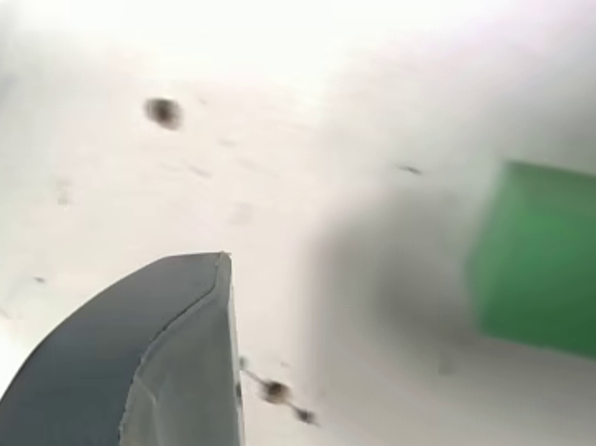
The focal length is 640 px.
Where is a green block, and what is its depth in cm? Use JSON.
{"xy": [573, 251], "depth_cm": 16.5}
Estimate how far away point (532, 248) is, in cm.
16.8
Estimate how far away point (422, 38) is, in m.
0.18
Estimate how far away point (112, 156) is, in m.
0.23
